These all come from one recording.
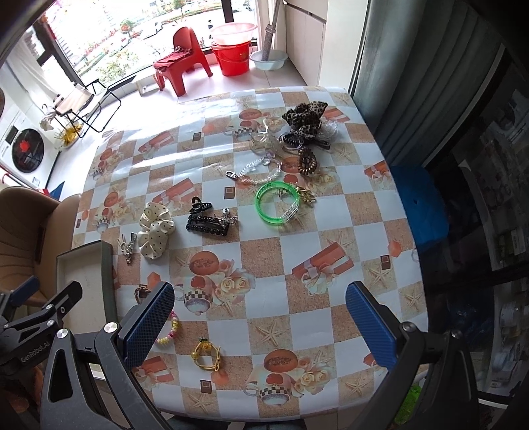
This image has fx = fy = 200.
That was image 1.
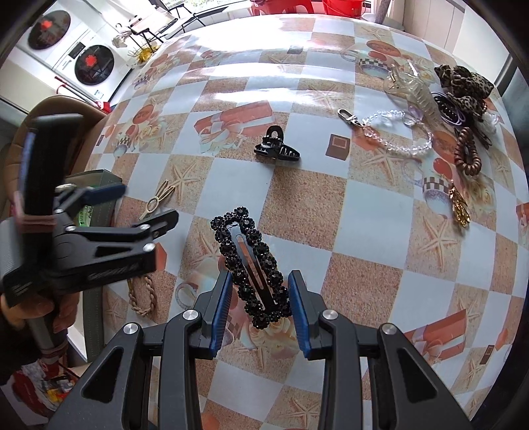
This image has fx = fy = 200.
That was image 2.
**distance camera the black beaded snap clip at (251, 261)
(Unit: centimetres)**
13 cm

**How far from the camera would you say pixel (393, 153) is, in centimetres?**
15 cm

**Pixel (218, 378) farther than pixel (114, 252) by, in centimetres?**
5 cm

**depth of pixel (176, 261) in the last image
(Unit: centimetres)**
19 cm

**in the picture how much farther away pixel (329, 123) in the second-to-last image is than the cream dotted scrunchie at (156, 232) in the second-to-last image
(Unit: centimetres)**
8 cm

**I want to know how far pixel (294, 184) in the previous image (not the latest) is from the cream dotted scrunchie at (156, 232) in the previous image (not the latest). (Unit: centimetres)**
26 cm

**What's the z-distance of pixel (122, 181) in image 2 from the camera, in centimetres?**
24 cm

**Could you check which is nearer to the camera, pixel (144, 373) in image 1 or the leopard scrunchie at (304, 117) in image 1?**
pixel (144, 373) in image 1

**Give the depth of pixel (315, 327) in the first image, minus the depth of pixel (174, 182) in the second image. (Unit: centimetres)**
7 cm

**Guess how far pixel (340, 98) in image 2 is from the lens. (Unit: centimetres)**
18 cm

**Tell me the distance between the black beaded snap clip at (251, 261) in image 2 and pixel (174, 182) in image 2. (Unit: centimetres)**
14 cm

